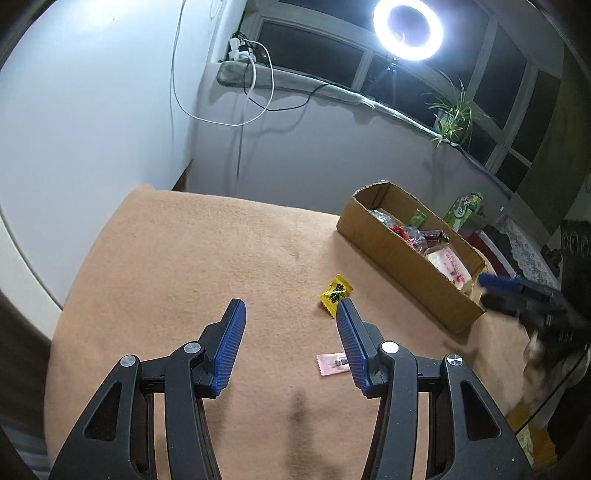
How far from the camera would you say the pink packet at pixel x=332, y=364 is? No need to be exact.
19 centimeters.

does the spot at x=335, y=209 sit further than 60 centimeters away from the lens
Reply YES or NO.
YES.

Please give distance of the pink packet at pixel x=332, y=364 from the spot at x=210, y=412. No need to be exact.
12 centimeters.

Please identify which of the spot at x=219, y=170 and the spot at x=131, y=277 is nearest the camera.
The spot at x=131, y=277.

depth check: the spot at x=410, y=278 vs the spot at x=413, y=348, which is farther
The spot at x=410, y=278.

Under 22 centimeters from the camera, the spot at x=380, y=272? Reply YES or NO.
NO.

